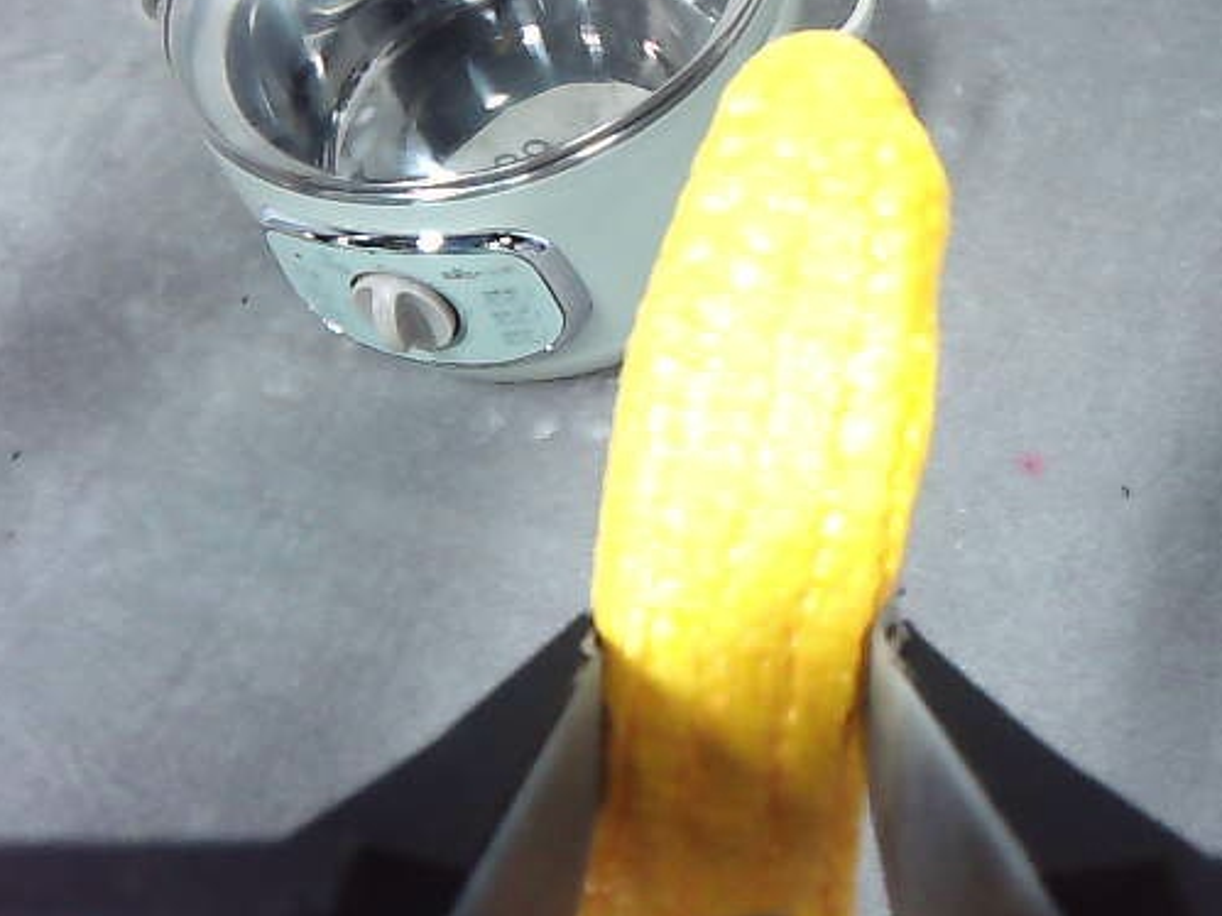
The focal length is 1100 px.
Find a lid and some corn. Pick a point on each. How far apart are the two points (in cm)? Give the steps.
Lid: at (444, 62), depth ≈ 51.5 cm
Corn: at (782, 356), depth ≈ 11.6 cm
Offset across the image ≈ 21.8 cm
Depth offset = 51.5 - 11.6 = 39.9 cm
Total distance = √(offset across the image² + depth offset²) = √(21.8² + 39.9²) = 45.5 cm
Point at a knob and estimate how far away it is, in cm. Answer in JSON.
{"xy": [405, 309], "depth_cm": 40.7}
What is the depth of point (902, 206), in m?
0.119
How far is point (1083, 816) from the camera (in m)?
0.087
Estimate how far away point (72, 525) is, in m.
0.477
